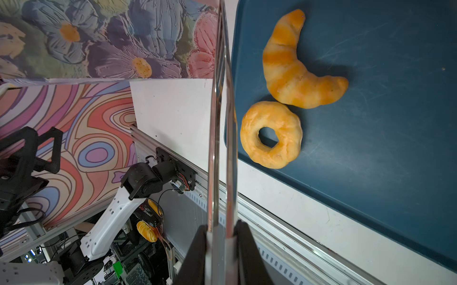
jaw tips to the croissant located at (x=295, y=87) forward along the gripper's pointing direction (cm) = 14.7
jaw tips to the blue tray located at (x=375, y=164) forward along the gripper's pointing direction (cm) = 10.8
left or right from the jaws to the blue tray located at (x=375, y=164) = right
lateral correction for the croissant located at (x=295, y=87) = right
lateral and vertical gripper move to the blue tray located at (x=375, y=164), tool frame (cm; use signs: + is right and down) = 19.4, 2.6
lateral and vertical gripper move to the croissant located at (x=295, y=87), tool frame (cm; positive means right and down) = 9.2, -5.6
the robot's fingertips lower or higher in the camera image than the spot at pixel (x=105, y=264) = higher
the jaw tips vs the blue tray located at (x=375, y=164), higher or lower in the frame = lower
